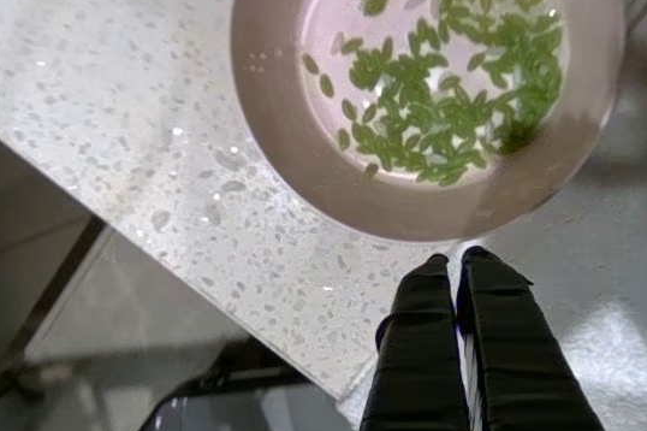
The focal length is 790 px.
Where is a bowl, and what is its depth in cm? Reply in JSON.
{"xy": [402, 210], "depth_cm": 29.0}
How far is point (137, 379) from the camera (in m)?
1.244
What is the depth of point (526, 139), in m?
0.281
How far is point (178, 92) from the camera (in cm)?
29.1
